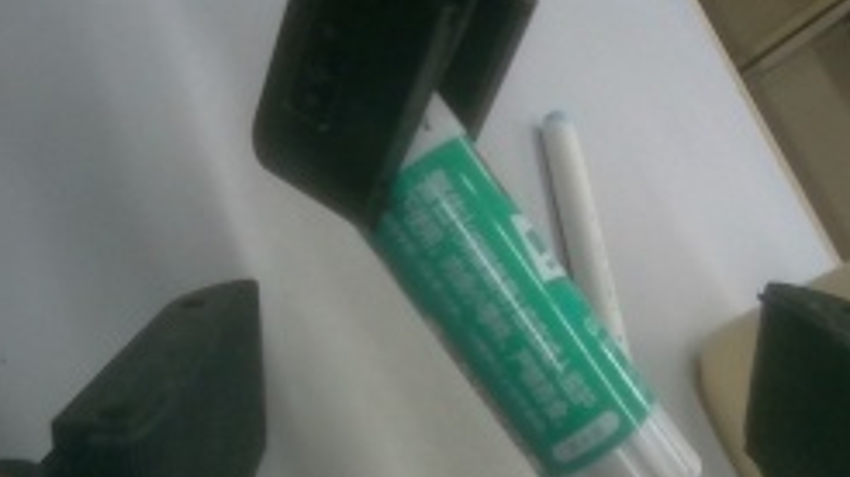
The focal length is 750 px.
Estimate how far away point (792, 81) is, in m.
1.643
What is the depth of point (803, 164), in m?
1.649
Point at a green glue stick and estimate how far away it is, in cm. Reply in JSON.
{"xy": [482, 278], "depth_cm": 11.9}
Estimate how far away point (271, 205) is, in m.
0.184
